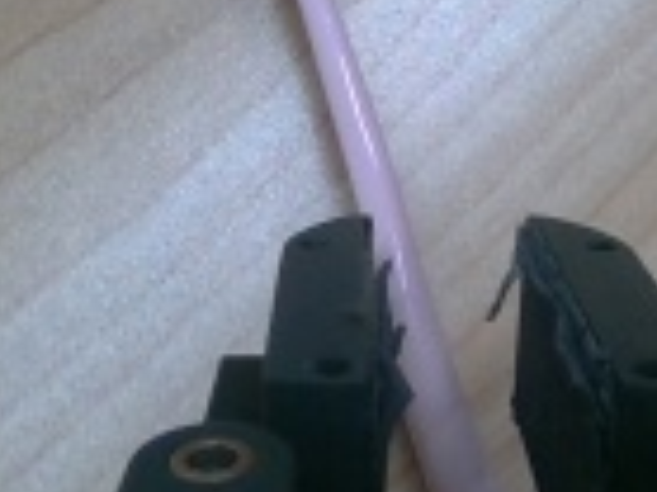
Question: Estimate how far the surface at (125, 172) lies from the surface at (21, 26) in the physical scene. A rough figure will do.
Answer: Around 23 mm.

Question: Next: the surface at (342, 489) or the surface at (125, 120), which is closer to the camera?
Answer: The surface at (342, 489) is closer.

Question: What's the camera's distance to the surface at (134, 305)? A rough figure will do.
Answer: That's 126 mm.

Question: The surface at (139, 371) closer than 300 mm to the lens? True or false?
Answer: True.

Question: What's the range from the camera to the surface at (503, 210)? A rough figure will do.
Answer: I'd estimate 131 mm.

